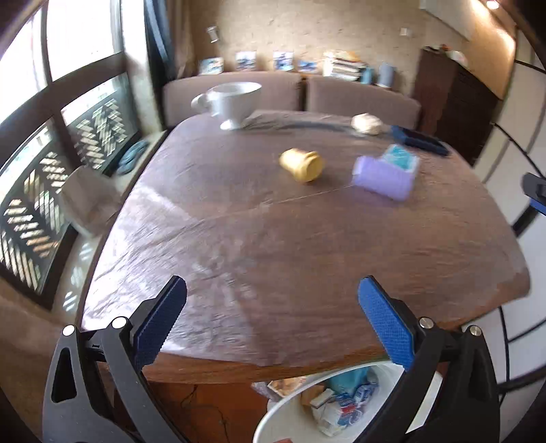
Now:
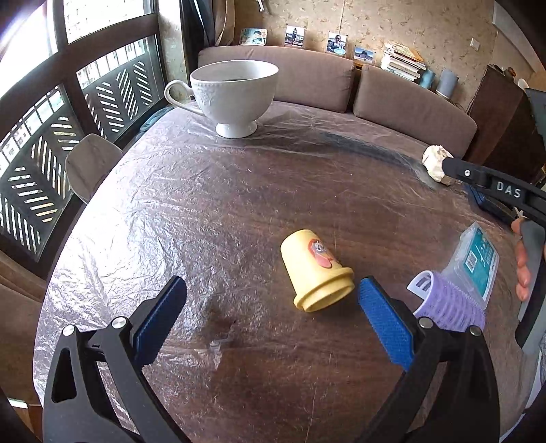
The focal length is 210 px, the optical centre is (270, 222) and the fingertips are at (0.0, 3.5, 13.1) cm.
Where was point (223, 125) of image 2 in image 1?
[230, 121]
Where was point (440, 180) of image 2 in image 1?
[369, 132]
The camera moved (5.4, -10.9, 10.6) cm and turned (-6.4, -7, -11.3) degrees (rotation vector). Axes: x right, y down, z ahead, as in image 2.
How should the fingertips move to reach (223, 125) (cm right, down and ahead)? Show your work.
Match in image 1: (230, 121)
Lens distortion: small
Corrected for the turn = (230, 121) rotated by (6.4, 7, 11.3) degrees = (278, 88)
Disparity in x = 278 − 223 = 55 px
Pixels from centre = 278 − 270 = 8 px
Depth = (focal length × move right − pixels from centre × move ahead) ÷ disparity = (210 × 5.4 − 8 × 10.6) ÷ 55 = (1134 − 84.8) ÷ 55 = 1049.2 ÷ 55 = 19.1 cm
Right of the camera ≈ -4.8 cm
Down from the camera ≈ -9.8 cm
Offset = (right, down, depth) − fingertips = (-4.8, -9.8, 19.1) − (0.0, 3.5, 13.1) = (-4.8, -13.3, 6.0) cm
Between the fingers? no
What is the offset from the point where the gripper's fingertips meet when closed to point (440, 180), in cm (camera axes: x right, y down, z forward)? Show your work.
Match in image 1: (369, 132)
Lens distortion: too large to triangulate
Estimated depth ≈ 18.1 cm
Right of the camera ≈ 19.8 cm
Down from the camera ≈ -5.0 cm
Offset = (right, down, depth) − fingertips = (19.8, -5.0, 18.1) − (0.0, 3.5, 13.1) = (19.8, -8.5, 5.0) cm
Between the fingers? no
